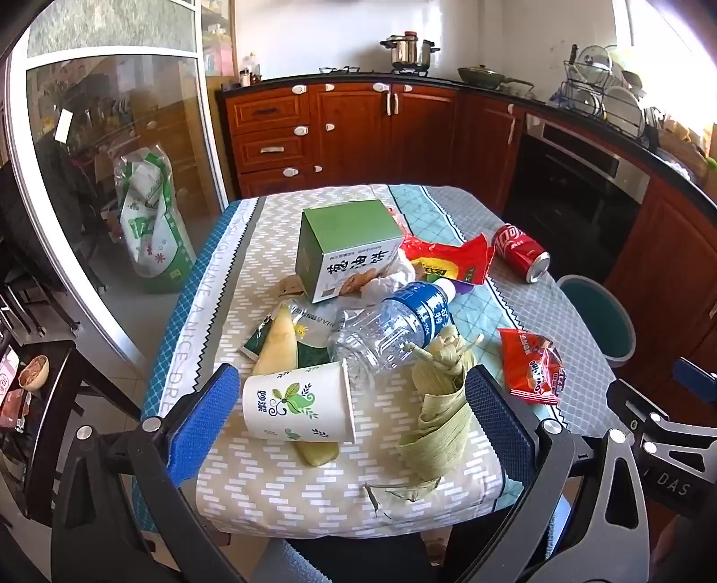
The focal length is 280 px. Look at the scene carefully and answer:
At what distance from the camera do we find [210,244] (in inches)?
17.67

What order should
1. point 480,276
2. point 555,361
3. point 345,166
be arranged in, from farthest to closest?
point 345,166
point 480,276
point 555,361

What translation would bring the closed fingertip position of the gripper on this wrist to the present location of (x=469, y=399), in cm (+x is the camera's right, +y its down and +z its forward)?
(5.2, 1.2, -2.6)

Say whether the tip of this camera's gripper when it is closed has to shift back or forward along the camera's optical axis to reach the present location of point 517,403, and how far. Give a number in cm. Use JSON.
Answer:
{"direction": "back", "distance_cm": 5.5}

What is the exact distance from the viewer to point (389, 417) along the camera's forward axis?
23.5cm

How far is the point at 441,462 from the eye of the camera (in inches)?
6.84

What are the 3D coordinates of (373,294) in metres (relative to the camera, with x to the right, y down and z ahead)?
(0.027, 0.004, 0.323)

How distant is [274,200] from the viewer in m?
0.567

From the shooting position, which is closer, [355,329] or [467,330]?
[355,329]

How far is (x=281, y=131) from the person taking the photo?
1186mm

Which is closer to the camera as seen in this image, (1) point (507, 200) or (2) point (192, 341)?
(2) point (192, 341)

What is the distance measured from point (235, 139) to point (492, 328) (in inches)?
55.76

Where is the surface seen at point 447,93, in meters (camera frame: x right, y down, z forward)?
(0.510, -1.041, 1.105)

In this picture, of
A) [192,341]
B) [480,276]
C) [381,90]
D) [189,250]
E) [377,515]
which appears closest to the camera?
[377,515]

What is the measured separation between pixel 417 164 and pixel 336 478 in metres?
1.532

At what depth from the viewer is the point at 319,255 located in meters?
0.260

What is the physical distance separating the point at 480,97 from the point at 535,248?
1138 millimetres

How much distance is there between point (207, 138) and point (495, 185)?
1.308 meters

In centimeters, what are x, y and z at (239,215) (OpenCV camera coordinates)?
(-23.3, -16.0, 52.9)

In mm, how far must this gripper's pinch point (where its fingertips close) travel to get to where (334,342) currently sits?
105

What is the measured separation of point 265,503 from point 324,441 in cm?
8.2

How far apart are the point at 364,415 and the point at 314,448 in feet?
0.185

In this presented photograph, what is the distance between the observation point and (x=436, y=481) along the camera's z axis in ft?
0.584

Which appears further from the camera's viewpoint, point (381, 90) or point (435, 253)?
point (381, 90)

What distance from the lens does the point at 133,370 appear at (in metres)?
0.459

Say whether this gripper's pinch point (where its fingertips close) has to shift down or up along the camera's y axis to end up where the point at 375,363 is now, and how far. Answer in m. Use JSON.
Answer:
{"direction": "down", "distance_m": 0.023}

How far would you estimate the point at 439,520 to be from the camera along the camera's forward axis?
16.7 cm
